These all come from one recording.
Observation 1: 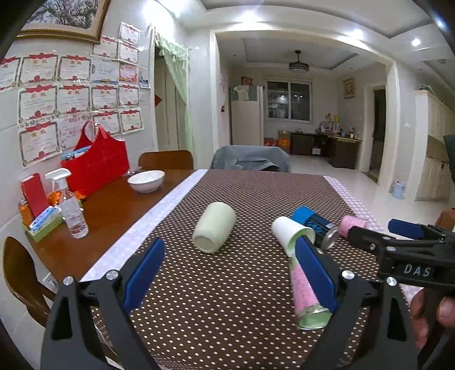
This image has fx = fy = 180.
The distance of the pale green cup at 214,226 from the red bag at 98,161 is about 73.0 cm.
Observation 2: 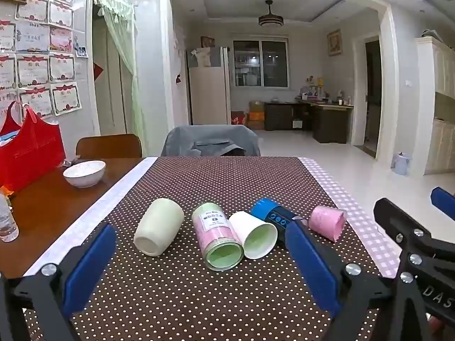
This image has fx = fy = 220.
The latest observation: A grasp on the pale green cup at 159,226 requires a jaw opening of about 7.2 cm.
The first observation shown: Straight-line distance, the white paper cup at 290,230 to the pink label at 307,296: 15.6 cm.
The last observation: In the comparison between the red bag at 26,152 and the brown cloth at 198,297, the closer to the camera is the brown cloth.
